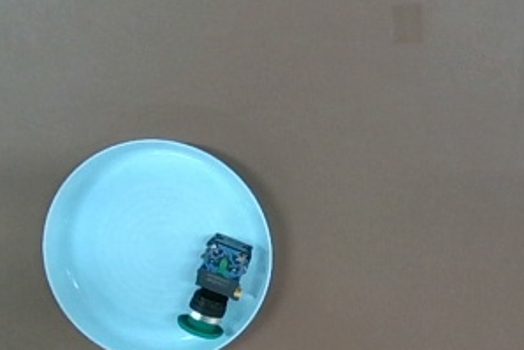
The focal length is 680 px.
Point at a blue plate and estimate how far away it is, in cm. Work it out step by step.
Pixel: (132, 218)
Endpoints: (76, 170), (238, 333)
Span in the image = sqrt((238 - 76)^2 + (333 - 170)^2) = 230 px
Real span: about 18.3 cm
Distance = focal length * real span / span in the image = 680 * 18.3 / 230 = 54.1 cm
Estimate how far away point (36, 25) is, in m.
0.532
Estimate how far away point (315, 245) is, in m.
0.555
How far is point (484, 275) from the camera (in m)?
0.556
